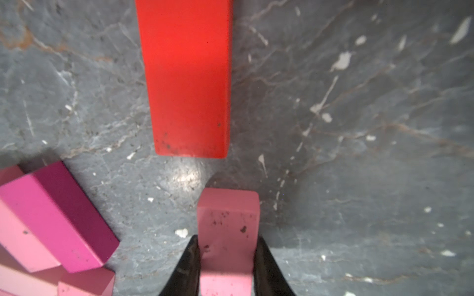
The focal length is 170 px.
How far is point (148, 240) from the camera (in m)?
0.109
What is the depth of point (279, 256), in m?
0.100
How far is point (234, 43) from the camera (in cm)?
6.6
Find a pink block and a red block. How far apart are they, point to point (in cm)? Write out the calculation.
Pink block: at (228, 210), depth ≈ 7.6 cm
Red block: at (187, 77), depth ≈ 5.9 cm
Difference across the image ≈ 5.2 cm
Depth difference = 7.6 − 5.9 = 1.7 cm
Total distance = √(difference across the image² + depth difference²) = √(5.2² + 1.7²) = 5.5 cm
